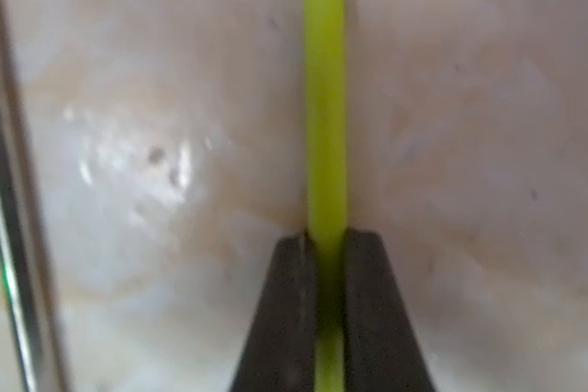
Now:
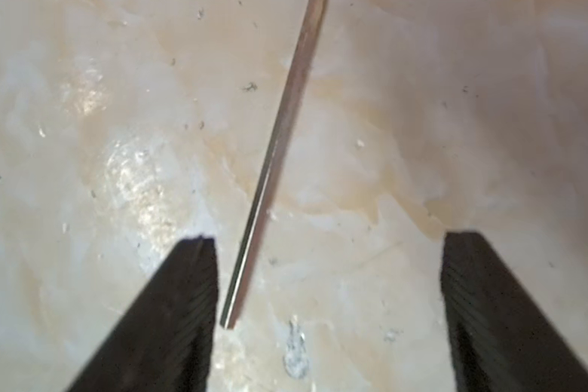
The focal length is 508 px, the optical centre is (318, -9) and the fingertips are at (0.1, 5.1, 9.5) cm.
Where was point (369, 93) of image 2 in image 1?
[137, 64]
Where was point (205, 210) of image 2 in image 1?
out of view
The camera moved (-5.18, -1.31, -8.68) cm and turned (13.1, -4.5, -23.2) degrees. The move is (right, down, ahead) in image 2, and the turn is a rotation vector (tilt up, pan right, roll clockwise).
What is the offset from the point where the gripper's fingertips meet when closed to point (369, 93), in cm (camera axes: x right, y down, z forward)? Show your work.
Match in image 1: (137, 64)
Lens distortion: small
Corrected for the turn = (137, 64) rotated by (-13.1, 4.5, 23.2) degrees = (136, 109)
Shift in x = 136 - 369 = -233 px
Pixels from centre = 136 - 318 = -182 px
Depth = (focal length * move right - pixels from centre * move ahead) / shift = (508 * (-5.18) - (-182) * (-8.68)) / (-233) = (-2631.44 - 1579.76) / (-233) = -4211.2 / (-233) = 18.1 cm
Right of the camera ~ 1.8 cm
Down from the camera ~ 3.4 cm
From the fingertips = (right, down, depth) - fingertips = (1.8, 3.4, 18.1) - (0.1, 5.1, 9.5) = (1.7, -1.7, 8.6) cm
Between the fingers? no
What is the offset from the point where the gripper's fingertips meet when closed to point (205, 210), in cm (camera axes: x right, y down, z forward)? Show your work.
Match in image 1: out of view, so can't triangulate
Depth by eye ~ 18.0 cm
Right of the camera ~ -4.0 cm
Down from the camera ~ 7.3 cm
From the fingertips = (right, down, depth) - fingertips = (-4.0, 7.3, 18.0) - (0.1, 5.1, 9.5) = (-4.1, 2.2, 8.5) cm
Between the fingers? no
